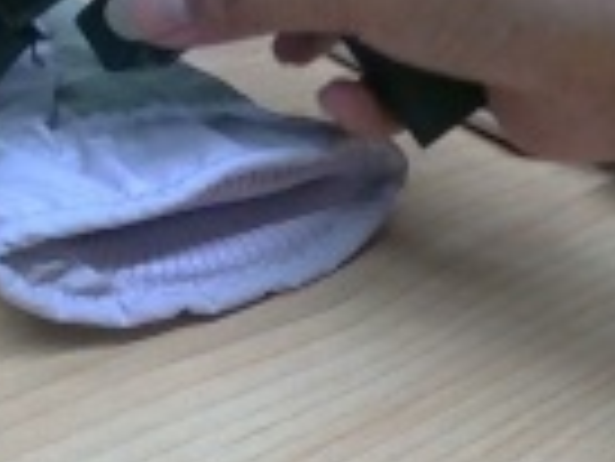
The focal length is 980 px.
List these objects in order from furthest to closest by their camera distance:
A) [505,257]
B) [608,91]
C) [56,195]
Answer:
[505,257]
[56,195]
[608,91]

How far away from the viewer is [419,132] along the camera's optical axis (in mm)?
249

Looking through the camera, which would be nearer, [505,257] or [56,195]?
[56,195]

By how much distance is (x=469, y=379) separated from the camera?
0.736 ft

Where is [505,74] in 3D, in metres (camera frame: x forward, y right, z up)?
(0.212, 0.043, 0.034)

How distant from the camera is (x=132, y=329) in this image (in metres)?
0.231

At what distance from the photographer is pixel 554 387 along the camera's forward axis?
225 millimetres

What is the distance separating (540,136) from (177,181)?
0.285 feet

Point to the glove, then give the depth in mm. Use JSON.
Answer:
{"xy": [127, 195], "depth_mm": 229}

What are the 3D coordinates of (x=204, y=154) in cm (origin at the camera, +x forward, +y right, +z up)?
(24.5, -2.6, 1.9)

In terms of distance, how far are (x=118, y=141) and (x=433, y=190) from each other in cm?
10.7

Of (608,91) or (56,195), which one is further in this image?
(56,195)

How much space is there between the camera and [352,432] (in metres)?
0.205

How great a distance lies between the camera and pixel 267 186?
249 mm

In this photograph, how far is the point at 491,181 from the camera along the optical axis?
32.0 centimetres

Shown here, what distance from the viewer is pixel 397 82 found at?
244 mm

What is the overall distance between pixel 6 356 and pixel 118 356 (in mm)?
24

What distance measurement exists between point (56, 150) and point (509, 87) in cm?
11.5
